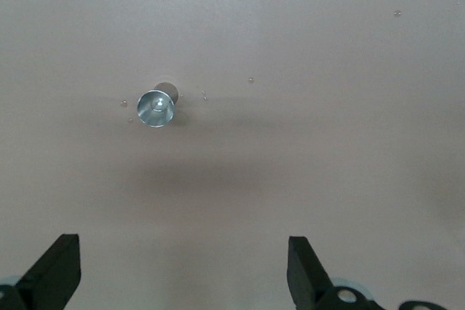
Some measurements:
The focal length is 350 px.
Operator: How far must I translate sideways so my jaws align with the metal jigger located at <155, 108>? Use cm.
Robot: 5.9 cm left
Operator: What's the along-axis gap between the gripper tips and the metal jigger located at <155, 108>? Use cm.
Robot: roughly 29.7 cm
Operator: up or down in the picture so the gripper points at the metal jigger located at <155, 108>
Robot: up
